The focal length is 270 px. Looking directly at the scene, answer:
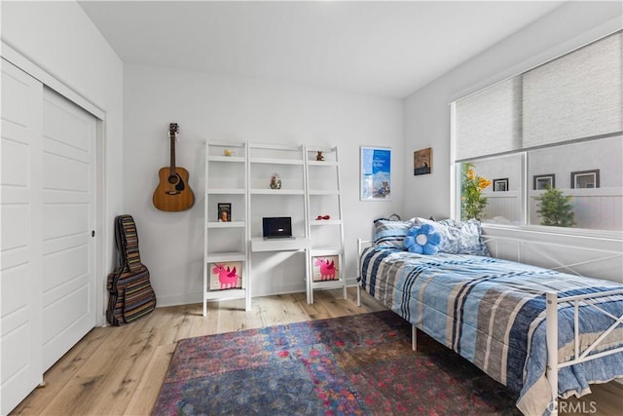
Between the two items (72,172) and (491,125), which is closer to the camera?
(72,172)

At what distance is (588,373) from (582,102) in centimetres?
186

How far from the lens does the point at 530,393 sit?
3.75 feet

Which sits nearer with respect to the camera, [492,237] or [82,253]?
[82,253]

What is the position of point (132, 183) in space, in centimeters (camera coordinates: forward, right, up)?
(279, -186, 25)

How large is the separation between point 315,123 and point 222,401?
9.62ft

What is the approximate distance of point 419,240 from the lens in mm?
2594

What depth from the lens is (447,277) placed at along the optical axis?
180 centimetres

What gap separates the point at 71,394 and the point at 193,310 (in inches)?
49.1

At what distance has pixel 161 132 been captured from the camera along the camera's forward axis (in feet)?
9.41

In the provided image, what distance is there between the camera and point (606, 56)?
1842mm

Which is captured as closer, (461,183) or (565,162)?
(565,162)

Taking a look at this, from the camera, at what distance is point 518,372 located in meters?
1.24

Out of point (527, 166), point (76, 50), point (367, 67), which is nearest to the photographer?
point (76, 50)

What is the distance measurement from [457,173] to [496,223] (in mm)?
704

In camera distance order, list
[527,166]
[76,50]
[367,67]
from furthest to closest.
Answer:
[367,67]
[527,166]
[76,50]

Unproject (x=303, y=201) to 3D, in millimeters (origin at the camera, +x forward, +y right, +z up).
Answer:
(3344, -103, 85)

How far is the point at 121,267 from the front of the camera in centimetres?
251

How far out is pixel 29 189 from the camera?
5.07 ft

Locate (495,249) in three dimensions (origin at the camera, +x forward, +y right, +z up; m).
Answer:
(2.61, 1.80, -0.41)

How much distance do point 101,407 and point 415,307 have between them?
199cm

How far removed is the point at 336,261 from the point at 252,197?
1.25 meters

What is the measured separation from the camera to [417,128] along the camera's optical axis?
3.56 metres
